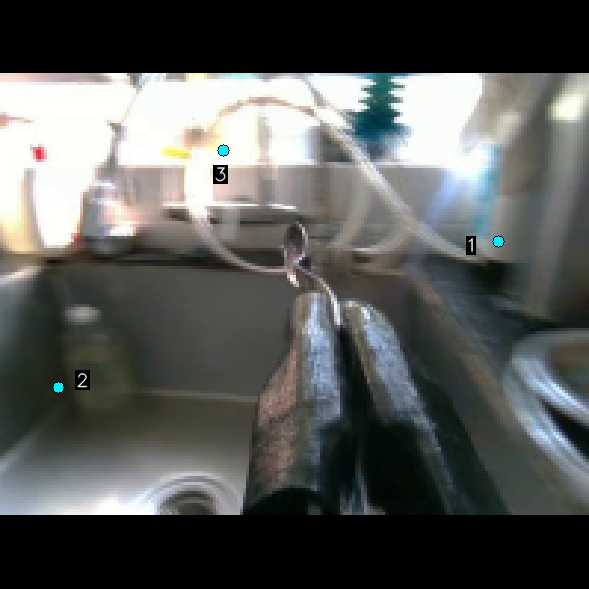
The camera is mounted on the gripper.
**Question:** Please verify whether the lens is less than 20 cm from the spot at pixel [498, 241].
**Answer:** Nope

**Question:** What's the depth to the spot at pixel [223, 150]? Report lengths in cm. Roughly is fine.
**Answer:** 51

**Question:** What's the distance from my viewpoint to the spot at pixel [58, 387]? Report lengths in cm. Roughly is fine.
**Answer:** 55

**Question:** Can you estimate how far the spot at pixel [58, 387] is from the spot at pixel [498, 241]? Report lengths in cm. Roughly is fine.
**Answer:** 63

